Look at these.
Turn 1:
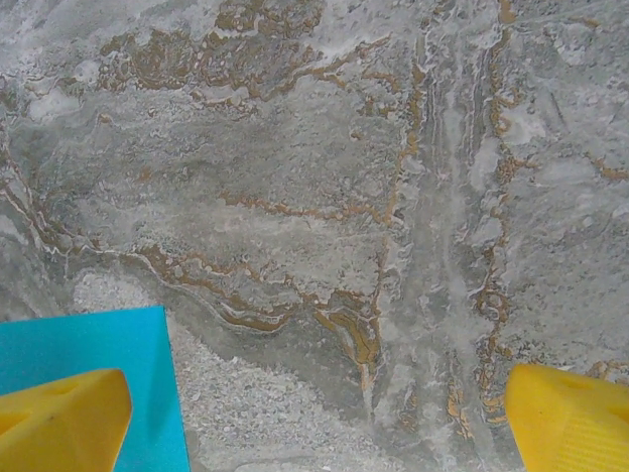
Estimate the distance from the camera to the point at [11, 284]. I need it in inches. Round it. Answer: 9 inches
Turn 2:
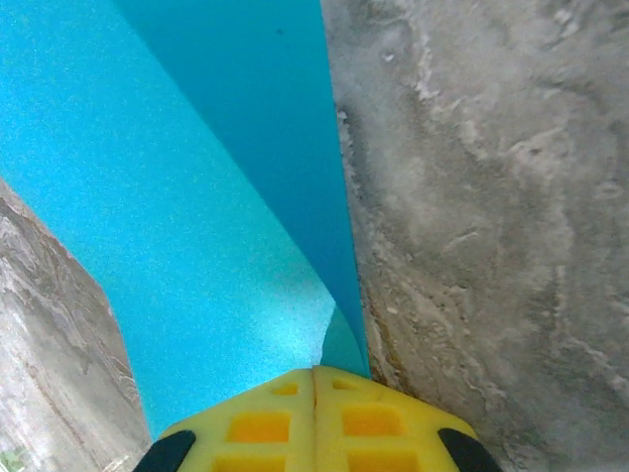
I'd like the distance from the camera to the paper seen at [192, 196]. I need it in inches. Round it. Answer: 4 inches
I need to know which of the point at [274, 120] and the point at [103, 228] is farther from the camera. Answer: the point at [103, 228]
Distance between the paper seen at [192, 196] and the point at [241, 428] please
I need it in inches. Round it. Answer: 2 inches
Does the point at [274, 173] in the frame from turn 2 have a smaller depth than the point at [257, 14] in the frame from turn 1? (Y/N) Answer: Y
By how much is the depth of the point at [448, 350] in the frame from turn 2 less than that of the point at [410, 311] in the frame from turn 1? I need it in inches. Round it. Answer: 3 inches
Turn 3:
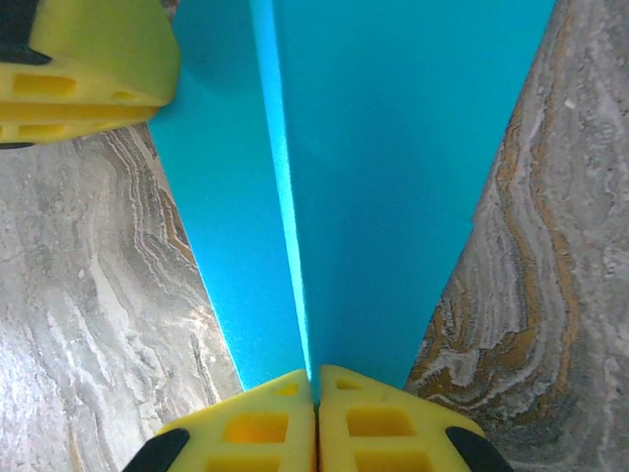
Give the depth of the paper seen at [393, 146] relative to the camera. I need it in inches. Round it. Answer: 4 inches
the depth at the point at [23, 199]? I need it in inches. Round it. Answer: 5 inches
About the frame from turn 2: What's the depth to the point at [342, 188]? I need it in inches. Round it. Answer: 3 inches
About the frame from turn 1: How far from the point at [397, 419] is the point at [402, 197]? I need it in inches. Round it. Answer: 3 inches
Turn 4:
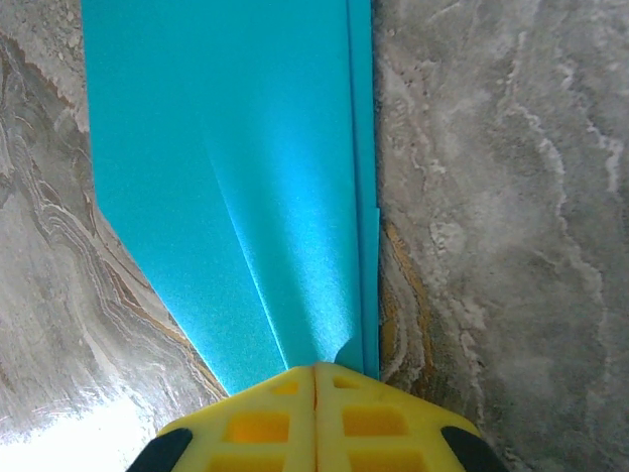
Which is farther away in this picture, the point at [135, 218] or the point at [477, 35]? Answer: the point at [135, 218]
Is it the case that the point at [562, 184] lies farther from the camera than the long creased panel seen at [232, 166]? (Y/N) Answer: N
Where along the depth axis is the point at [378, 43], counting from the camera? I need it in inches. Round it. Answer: 3 inches
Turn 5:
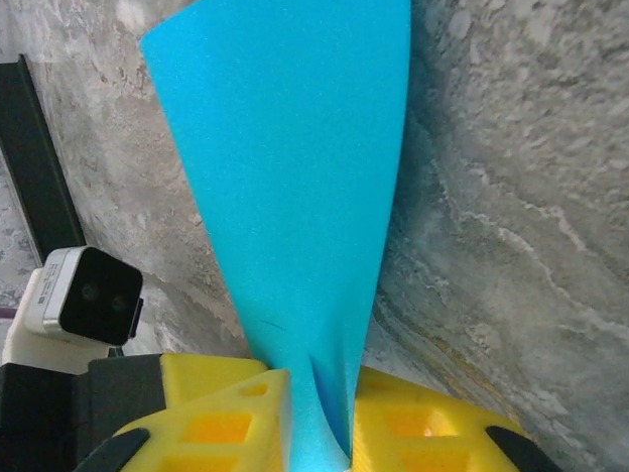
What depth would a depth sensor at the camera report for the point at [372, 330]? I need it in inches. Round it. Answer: 4 inches
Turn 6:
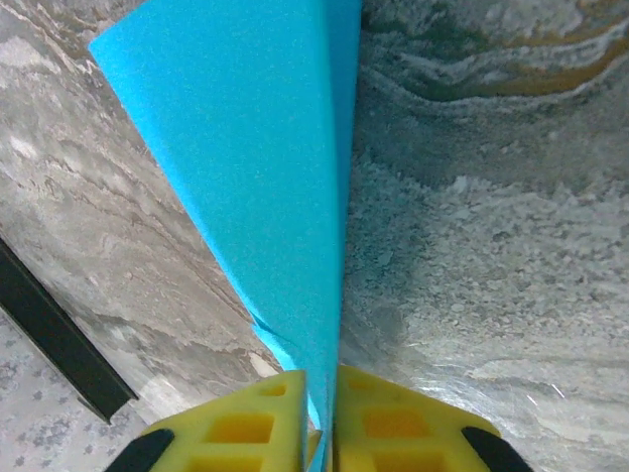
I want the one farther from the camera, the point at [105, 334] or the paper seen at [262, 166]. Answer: the point at [105, 334]
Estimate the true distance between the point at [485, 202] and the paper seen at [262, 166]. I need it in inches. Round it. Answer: 2 inches
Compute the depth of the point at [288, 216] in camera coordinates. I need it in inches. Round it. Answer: 4 inches
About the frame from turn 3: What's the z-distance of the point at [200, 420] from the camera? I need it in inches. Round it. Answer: 3 inches
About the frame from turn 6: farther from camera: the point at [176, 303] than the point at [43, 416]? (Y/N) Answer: N
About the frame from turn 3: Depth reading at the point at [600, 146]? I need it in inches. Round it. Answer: 3 inches
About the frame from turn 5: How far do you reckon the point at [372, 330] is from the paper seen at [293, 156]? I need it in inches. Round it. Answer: 2 inches
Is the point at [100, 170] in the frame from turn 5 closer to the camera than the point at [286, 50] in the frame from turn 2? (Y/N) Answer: N
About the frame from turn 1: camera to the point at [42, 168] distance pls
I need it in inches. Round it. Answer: 8 inches
